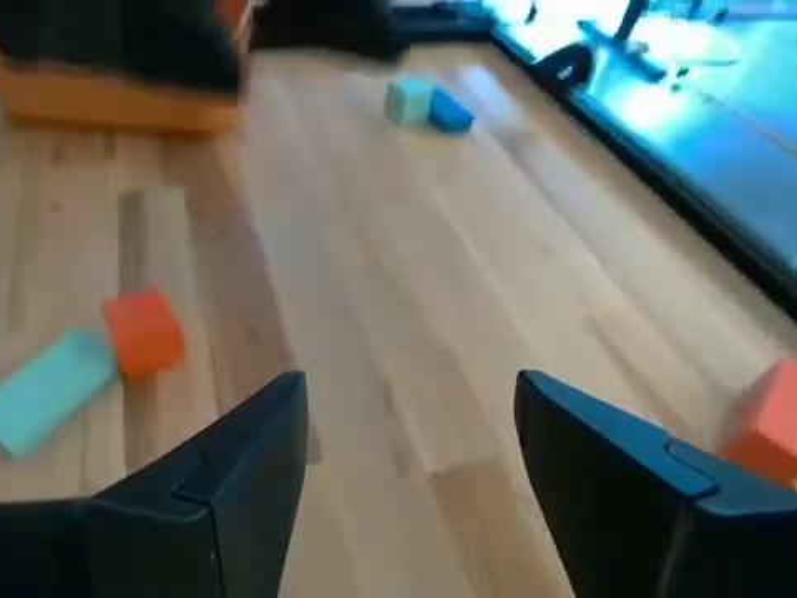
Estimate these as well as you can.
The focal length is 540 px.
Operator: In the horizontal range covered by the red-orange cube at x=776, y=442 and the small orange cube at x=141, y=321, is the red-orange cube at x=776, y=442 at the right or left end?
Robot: Right
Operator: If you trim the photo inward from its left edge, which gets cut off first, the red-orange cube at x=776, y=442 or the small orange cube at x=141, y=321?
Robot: The small orange cube
